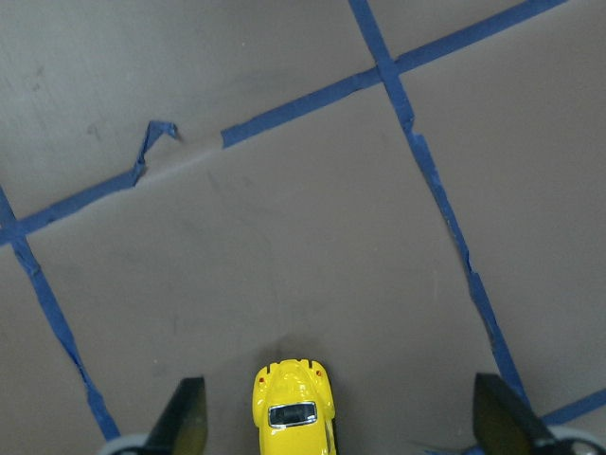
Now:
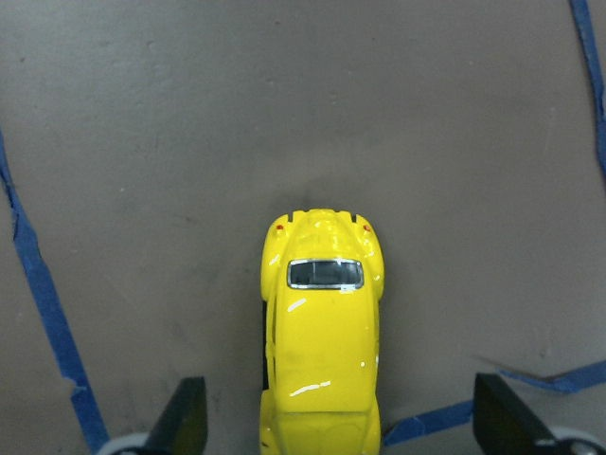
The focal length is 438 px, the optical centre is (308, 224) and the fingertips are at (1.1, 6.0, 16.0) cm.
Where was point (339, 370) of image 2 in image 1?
out of view
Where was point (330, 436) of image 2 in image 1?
out of view
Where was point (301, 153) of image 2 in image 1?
[271, 321]
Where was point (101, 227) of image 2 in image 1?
[145, 386]
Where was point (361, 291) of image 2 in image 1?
[315, 423]
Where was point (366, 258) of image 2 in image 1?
[319, 396]
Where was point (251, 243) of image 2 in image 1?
[245, 384]
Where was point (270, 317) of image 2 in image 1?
[261, 442]
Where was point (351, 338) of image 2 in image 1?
out of view
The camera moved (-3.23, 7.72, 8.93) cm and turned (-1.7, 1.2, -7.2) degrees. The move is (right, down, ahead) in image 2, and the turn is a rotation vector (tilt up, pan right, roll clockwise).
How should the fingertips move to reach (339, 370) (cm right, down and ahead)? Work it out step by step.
Match in image 1: out of view, so can't triangulate
Depth ≈ 14.7 cm
Right of the camera = (x − centre x) × depth / focal length = (339 − 308) × 14.7 / 438 = 1.0 cm
Down from the camera = (y − centre y) × depth / focal length = (370 − 224) × 14.7 / 438 = 4.9 cm
From the fingertips = (right, down, depth) − fingertips = (1.0, 4.9, 14.7) − (1.1, 6.0, 16.0) = (-0.1, -1.1, -1.3) cm
Between the fingers? maybe
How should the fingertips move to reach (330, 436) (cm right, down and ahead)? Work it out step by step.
Match in image 1: out of view, so can't triangulate
Depth ≈ 14.9 cm
Right of the camera = (x − centre x) × depth / focal length = (330 − 308) × 14.9 / 438 = 0.7 cm
Down from the camera = (y − centre y) × depth / focal length = (436 − 224) × 14.9 / 438 = 7.2 cm
From the fingertips = (right, down, depth) − fingertips = (0.7, 7.2, 14.9) − (1.1, 6.0, 16.0) = (-0.4, 1.2, -1.1) cm
Between the fingers? maybe
